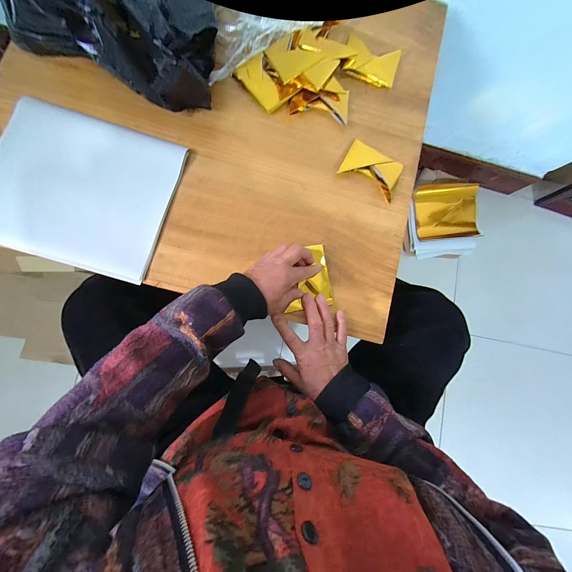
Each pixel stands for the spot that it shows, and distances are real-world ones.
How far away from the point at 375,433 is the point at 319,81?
20.15 inches

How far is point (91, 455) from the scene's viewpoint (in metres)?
0.18

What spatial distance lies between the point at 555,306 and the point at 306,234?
1.18 meters

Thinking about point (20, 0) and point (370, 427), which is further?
point (20, 0)

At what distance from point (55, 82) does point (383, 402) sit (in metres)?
0.67

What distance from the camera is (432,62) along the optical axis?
45.1cm

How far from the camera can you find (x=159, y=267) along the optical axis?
0.36m

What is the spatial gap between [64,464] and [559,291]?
1.46 m

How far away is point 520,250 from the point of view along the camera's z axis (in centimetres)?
105.8

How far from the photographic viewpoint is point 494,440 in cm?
129.7

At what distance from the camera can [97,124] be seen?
0.36 metres

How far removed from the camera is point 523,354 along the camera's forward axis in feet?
3.56

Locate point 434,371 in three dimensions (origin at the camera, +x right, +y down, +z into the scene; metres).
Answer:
(0.254, 0.146, 0.419)

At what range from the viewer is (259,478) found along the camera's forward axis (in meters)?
0.19

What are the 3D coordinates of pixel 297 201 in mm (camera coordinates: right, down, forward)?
(18, -136, 394)

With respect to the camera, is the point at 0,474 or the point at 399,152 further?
the point at 399,152

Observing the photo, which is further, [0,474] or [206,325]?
[206,325]

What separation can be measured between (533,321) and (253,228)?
128.7 centimetres

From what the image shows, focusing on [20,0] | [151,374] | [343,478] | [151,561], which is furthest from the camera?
[20,0]

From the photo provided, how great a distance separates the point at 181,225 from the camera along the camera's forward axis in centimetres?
36.8

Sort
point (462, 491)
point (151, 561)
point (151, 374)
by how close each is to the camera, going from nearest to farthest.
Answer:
point (151, 561)
point (151, 374)
point (462, 491)

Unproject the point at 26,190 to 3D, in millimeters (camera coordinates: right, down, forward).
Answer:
(-358, -131, 339)

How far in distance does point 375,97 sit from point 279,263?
358 mm
